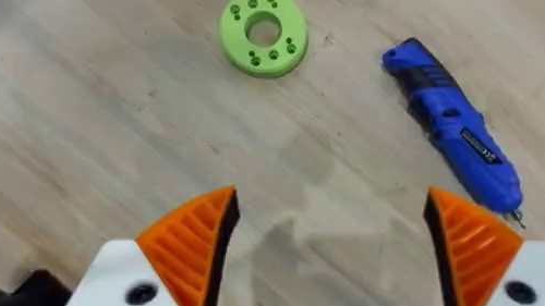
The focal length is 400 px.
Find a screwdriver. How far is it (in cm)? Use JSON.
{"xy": [455, 124], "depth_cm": 38.9}
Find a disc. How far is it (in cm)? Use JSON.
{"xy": [263, 35], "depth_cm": 42.0}
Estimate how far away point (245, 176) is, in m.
0.412
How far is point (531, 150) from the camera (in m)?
0.433
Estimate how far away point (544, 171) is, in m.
0.432
